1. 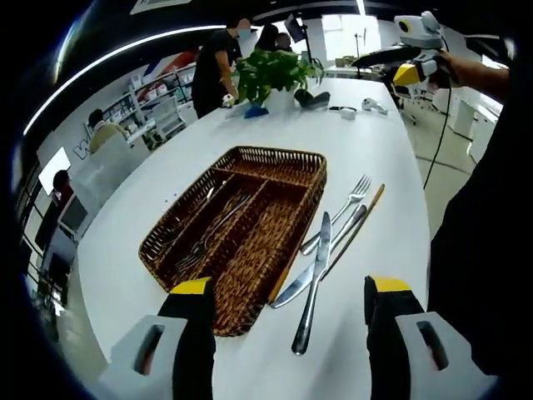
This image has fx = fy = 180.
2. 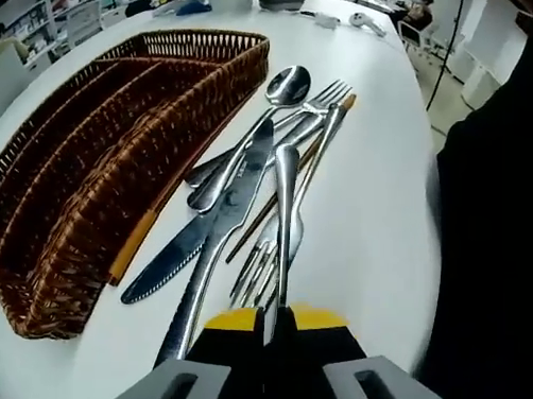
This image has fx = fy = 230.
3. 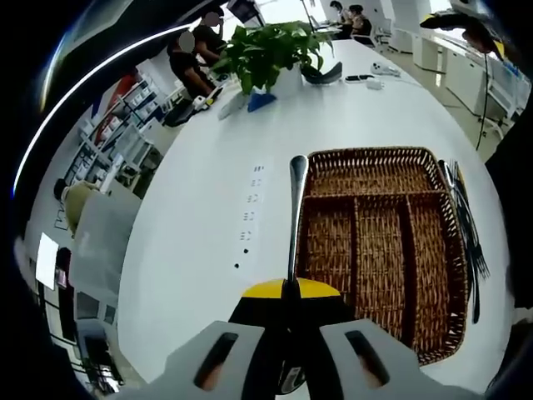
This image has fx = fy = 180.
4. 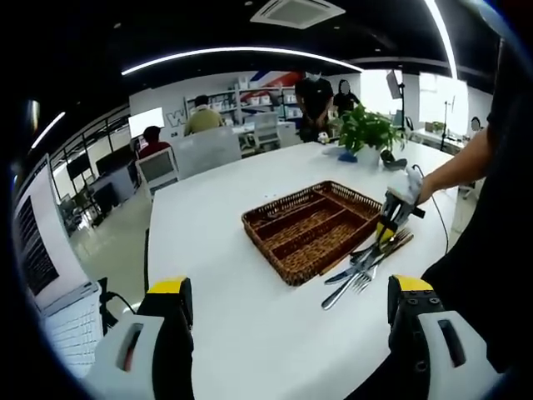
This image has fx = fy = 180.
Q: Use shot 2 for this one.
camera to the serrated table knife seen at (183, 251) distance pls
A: About 13.3 cm from the camera.
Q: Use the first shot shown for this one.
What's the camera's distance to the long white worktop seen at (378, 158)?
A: The depth is 38.6 cm.
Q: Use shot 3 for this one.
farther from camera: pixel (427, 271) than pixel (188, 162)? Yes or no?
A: no
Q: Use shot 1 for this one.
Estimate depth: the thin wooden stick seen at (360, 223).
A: Depth: 27.4 cm.
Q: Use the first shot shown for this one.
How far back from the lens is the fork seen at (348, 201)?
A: It's about 30.8 cm away.
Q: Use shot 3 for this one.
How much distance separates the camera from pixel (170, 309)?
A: I'd estimate 29.8 cm.
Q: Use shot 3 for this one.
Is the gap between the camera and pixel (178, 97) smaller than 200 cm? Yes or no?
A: no
